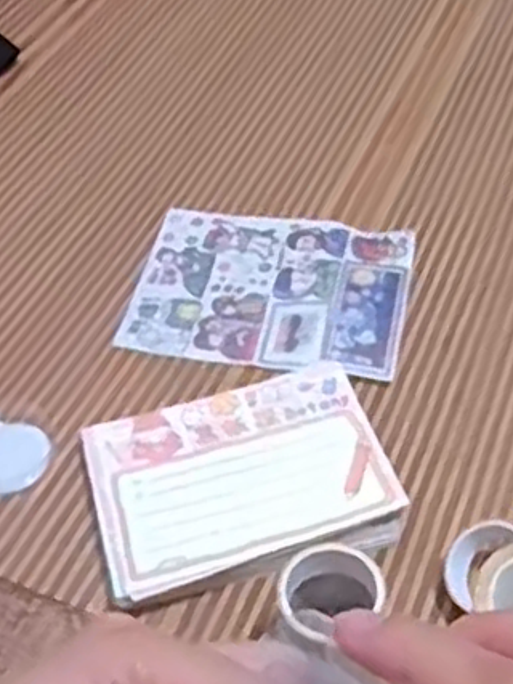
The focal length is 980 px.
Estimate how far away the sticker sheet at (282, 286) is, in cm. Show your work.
Edge pixels: (137, 278), (406, 313)
Real size: about 13.7 cm
Size in pixels = sqrt((406 - 137)^2 + (313 - 278)^2) = 271 px
Depth = focal length * real size / size in pixels = 980 * 13.7 / 271 = 49.5 cm
